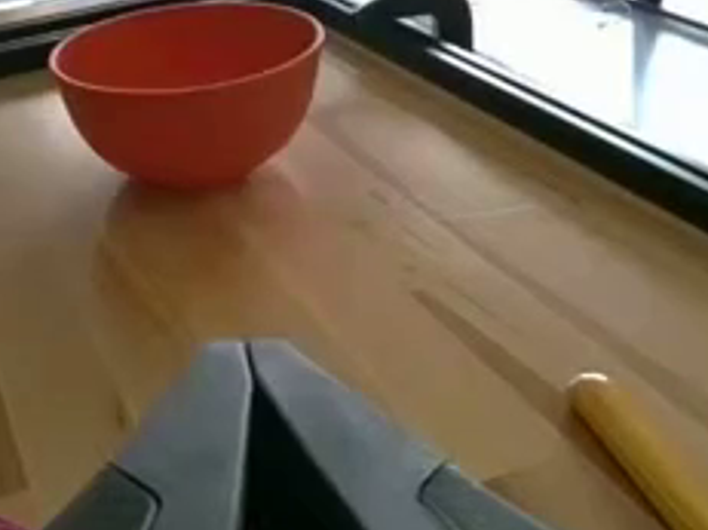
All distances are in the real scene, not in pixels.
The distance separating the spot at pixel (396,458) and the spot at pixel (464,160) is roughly 0.494 metres.
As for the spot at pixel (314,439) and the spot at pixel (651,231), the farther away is the spot at pixel (651,231).
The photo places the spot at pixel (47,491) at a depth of 0.343 metres.
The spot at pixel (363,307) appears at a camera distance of 0.442 metres.
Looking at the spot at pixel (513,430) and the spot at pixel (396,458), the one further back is the spot at pixel (513,430).
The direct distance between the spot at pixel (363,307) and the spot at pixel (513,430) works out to 0.094 metres.
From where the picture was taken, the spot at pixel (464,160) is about 0.565 metres away.
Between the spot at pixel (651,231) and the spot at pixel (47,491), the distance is 0.302 metres.
